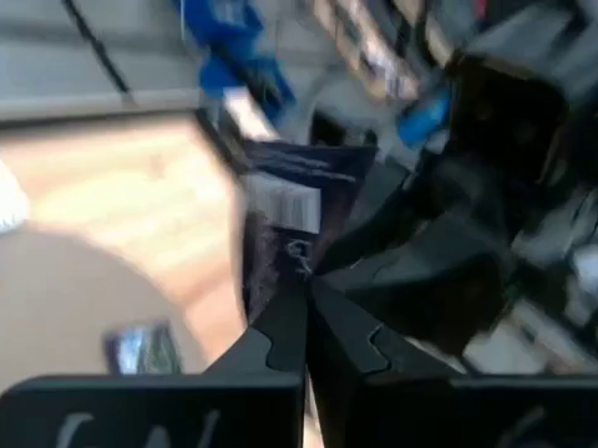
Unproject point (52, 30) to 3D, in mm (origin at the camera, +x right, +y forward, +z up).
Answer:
(-1071, 1671, 844)

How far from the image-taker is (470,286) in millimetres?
146

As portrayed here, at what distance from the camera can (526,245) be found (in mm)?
168

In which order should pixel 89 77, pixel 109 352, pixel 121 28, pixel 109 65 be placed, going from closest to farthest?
pixel 109 352, pixel 89 77, pixel 109 65, pixel 121 28

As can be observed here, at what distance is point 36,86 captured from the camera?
4.844 ft

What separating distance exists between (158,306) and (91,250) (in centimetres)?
9.6

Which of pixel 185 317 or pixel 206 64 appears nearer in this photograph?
pixel 185 317

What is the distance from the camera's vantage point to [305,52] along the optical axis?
3.390m

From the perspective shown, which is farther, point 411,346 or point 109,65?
point 109,65

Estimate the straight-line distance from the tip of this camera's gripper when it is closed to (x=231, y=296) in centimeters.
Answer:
44.0

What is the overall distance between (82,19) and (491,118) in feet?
7.268

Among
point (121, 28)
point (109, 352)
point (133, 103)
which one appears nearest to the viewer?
point (109, 352)

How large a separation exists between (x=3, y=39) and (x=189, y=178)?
1.470 metres

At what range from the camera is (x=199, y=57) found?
7.877ft

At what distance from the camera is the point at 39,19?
1.644 metres

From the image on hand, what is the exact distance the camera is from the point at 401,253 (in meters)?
0.147

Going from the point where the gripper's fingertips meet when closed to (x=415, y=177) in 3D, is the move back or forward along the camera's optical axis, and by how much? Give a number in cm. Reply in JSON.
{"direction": "forward", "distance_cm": 6.6}

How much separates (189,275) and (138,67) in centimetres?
180.7

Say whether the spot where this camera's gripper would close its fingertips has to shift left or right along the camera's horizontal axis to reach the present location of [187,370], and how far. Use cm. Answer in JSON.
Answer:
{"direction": "left", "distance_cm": 12.5}

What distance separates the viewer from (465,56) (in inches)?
5.97

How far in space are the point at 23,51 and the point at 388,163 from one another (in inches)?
73.53

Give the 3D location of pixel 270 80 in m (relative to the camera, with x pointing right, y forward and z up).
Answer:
(-0.171, 2.414, 0.861)

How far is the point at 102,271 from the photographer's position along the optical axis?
1.376 feet

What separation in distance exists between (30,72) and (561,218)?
184.2 cm

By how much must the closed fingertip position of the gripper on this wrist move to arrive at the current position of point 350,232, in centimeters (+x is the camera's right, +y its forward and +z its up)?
(1.8, 4.9, 1.7)

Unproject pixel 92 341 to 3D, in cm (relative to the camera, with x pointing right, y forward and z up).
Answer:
(-20.1, 37.6, -11.5)
